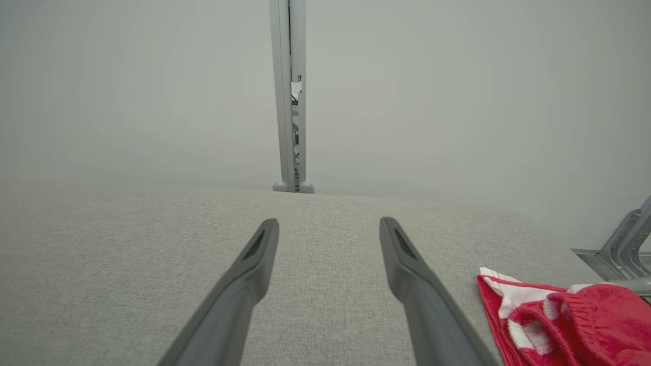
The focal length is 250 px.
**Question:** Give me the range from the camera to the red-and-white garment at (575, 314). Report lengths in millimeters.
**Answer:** Around 167 mm.

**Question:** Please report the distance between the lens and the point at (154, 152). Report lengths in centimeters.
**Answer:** 64.8 cm from the camera.

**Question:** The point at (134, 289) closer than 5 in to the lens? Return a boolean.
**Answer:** False

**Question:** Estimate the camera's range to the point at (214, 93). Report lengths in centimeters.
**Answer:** I'd estimate 57.4 cm.

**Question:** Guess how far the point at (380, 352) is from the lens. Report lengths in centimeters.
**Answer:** Estimated at 18.0 cm.

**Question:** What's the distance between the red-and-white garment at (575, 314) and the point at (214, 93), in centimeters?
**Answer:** Best guess: 67.8 cm.

